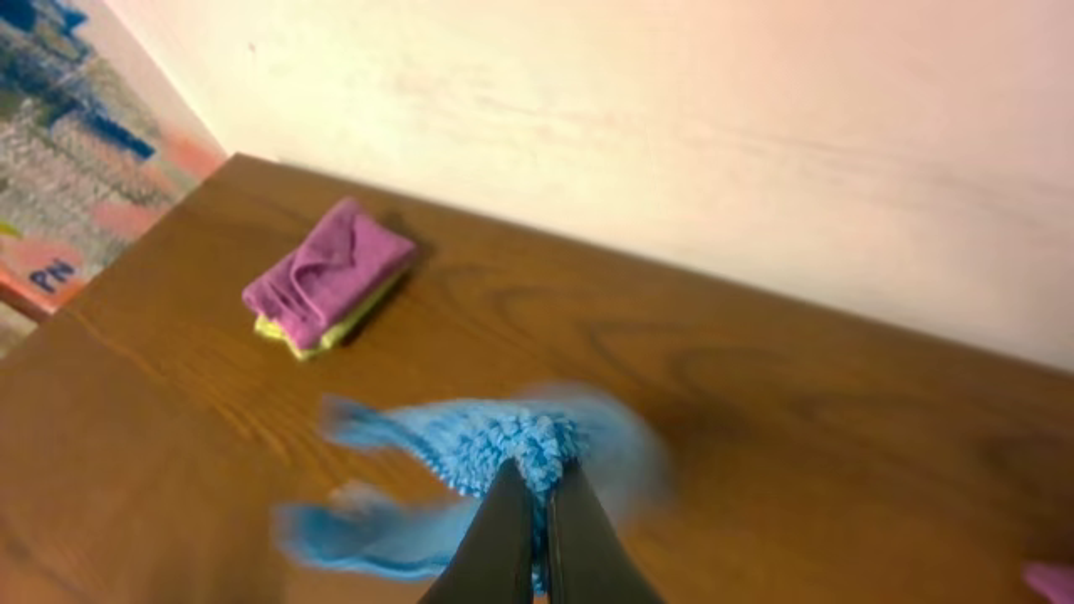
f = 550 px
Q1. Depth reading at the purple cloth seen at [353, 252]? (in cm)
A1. approx. 59.9 cm

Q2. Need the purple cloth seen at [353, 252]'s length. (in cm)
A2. approx. 15.4 cm

